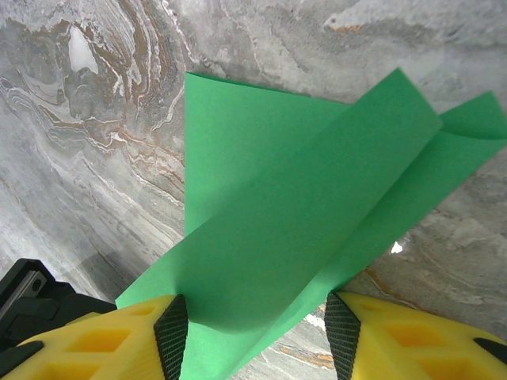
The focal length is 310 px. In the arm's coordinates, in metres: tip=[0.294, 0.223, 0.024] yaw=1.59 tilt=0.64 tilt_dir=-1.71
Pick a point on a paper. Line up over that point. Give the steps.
Paper: at (256, 289)
Spot straight below the gripper: (258, 307)
Offset right in the picture: about 0.001 m
Offset up in the picture: about 0.007 m
Picture right, in the arm's axes = (cos(yaw), sin(yaw)) = (cos(1.59), sin(1.59)) = (-0.019, 1.000)
Picture up, in the arm's axes = (-sin(yaw), cos(yaw)) = (-1.000, -0.019)
Move = offset right * picture right + offset up * picture up = 0.001 * (-0.019, 1.000) + 0.007 * (-1.000, -0.019) = (-0.007, 0.001) m
New position = tip + move = (0.294, 0.223) + (-0.007, 0.001) = (0.287, 0.224) m
Length of the move = sqrt((-0.007)^2 + 0.001^2) = 0.007 m
Lined up already (within 0.02 m)? 0.007 < 0.02, so yes
